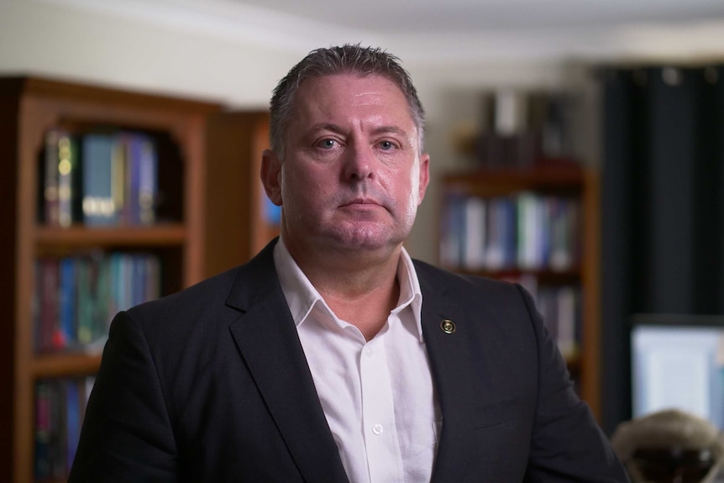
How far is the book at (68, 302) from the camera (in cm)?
306.2
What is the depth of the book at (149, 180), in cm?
333.8
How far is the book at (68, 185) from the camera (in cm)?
305.9
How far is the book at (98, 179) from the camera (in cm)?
314.0
